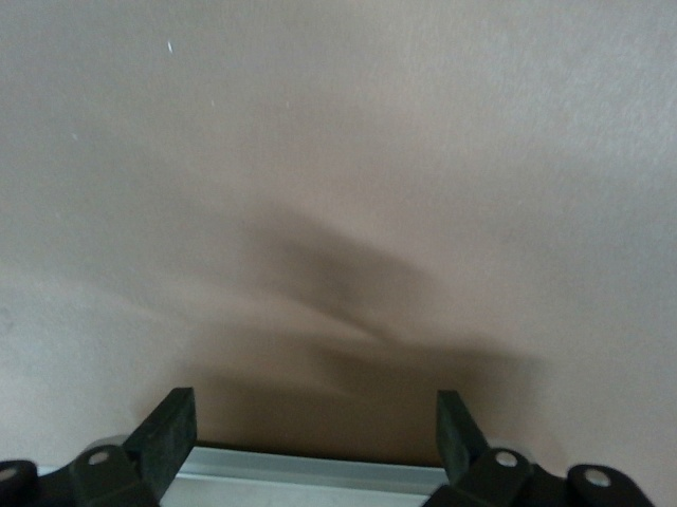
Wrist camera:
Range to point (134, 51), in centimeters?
15.4 cm
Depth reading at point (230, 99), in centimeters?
15.8 cm
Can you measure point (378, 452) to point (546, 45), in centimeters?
21.9 cm
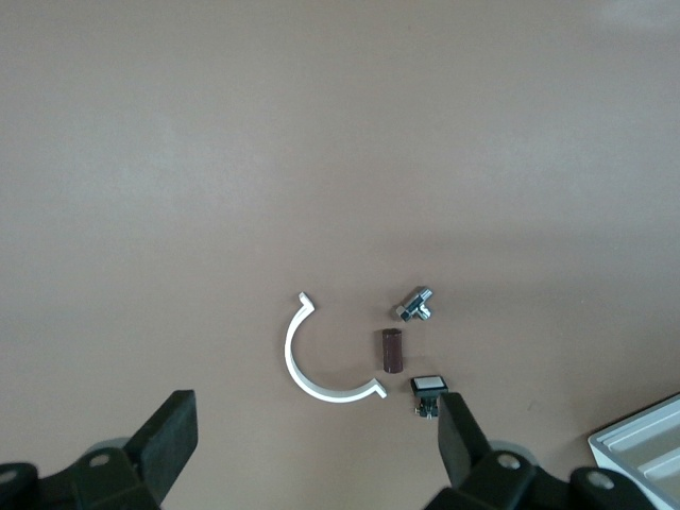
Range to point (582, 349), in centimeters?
65.4 cm
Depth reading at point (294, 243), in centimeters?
59.9 cm
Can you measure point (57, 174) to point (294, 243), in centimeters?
33.9 cm
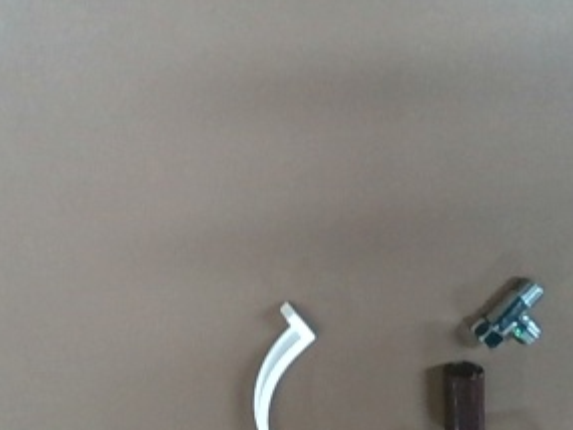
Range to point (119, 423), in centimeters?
56.2 cm
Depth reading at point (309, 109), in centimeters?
53.7 cm
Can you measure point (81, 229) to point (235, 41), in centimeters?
16.4 cm
